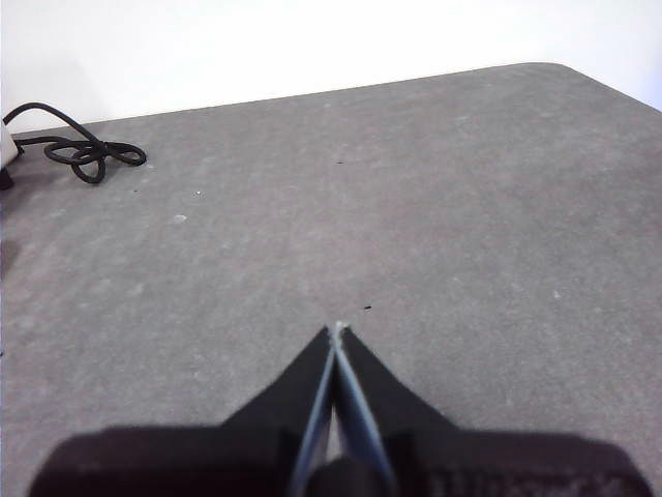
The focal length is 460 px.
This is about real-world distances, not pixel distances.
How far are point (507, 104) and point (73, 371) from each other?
57.1 cm

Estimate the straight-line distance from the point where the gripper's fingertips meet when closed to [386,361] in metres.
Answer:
0.152

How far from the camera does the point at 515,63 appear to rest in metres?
0.772

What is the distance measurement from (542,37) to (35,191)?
754 mm

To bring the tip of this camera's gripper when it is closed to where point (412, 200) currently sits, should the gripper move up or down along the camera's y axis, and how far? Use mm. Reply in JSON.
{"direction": "up", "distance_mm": 69}

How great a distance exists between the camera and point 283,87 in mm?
755

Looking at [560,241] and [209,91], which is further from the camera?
[209,91]

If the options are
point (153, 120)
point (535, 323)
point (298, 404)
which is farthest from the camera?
point (153, 120)

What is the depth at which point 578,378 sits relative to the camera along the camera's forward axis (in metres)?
0.255

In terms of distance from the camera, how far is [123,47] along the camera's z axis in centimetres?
69.4

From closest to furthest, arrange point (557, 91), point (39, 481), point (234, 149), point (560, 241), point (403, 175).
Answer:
point (39, 481)
point (560, 241)
point (403, 175)
point (234, 149)
point (557, 91)

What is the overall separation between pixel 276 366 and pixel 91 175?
39.6 centimetres

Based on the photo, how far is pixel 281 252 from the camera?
1.258 ft

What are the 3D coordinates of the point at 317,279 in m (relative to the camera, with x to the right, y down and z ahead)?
(-0.017, 0.024, 0.350)

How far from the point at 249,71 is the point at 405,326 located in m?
0.575

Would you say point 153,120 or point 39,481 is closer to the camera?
point 39,481

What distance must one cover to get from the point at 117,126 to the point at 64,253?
1.198 ft

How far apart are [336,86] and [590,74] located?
43.2 cm

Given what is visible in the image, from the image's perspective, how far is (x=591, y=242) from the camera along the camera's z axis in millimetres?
353

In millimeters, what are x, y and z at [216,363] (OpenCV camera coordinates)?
(-76, 73, 290)

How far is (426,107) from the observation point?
64.3cm

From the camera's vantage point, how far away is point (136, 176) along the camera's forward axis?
1.790ft

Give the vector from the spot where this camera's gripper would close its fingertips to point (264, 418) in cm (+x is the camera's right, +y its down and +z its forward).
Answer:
(-1.3, 0.4, -5.3)

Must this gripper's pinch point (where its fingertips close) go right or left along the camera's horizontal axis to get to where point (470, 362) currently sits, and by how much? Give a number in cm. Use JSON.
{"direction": "right", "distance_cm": 7.6}

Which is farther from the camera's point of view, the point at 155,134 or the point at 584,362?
the point at 155,134

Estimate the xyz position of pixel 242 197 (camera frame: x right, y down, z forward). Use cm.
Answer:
(-9.8, -5.1, 47.4)

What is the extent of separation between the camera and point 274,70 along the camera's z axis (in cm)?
73.9
